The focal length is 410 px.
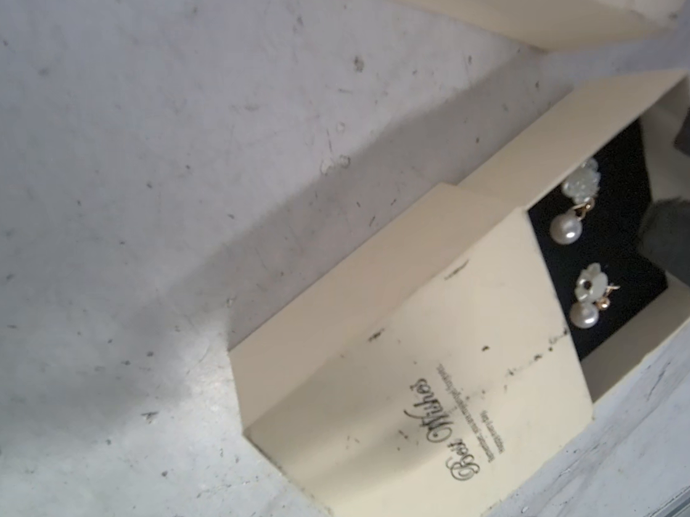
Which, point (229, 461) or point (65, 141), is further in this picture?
point (229, 461)

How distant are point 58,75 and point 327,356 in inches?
3.03

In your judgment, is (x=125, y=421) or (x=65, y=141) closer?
(x=65, y=141)

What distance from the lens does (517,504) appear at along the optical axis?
185 mm

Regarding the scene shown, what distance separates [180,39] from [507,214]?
7.9cm

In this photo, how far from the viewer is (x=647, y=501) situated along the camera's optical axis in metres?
0.230

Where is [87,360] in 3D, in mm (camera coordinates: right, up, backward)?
(-65, -24, -102)

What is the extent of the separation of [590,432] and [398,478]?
0.134 m

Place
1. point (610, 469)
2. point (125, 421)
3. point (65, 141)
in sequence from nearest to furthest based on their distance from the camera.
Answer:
point (65, 141) < point (125, 421) < point (610, 469)

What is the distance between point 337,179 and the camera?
0.112 meters

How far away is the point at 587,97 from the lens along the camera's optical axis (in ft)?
0.403

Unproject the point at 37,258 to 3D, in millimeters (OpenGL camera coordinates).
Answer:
(-69, 0, -92)

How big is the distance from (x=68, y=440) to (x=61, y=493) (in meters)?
0.017

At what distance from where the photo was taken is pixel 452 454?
0.352ft

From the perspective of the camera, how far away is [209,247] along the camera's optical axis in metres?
0.105

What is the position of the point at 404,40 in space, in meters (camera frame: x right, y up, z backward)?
(0.015, 0.050, -0.109)

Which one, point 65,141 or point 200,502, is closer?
point 65,141

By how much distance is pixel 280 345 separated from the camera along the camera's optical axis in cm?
10.4

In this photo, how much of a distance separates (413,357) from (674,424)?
0.206 metres

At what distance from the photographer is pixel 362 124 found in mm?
111

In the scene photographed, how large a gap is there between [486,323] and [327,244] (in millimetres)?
46

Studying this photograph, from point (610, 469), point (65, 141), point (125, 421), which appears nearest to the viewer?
point (65, 141)

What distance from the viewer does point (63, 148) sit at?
0.089 meters
